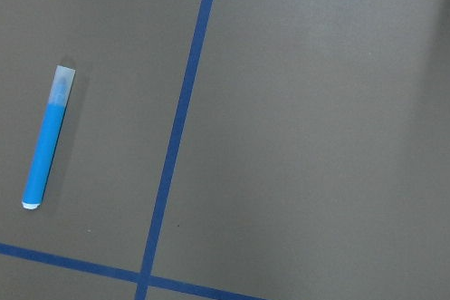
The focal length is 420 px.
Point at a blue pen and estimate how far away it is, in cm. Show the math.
Pixel: (48, 142)
Edges: (29, 210), (66, 67)
Size in the image = sqrt((66 - 29)^2 + (210 - 67)^2) = 148 px
Actual size: about 13.4 cm
Depth = focal length * actual size / size in the image = 420 * 13.4 / 148 = 38.0 cm
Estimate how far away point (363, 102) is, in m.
0.392
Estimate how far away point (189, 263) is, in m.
0.395
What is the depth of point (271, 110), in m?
0.390
